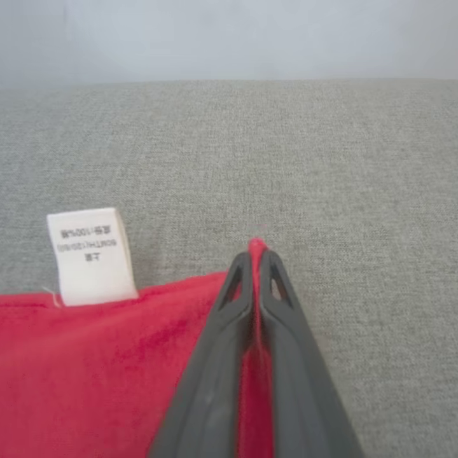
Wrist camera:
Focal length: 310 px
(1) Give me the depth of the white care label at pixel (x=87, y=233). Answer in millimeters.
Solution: 106 mm
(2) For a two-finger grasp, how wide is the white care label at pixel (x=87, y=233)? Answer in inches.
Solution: 1.0 in
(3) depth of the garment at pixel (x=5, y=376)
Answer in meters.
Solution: 0.103 m
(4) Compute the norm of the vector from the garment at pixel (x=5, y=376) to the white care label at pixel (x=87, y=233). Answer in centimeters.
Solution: 5.6 cm
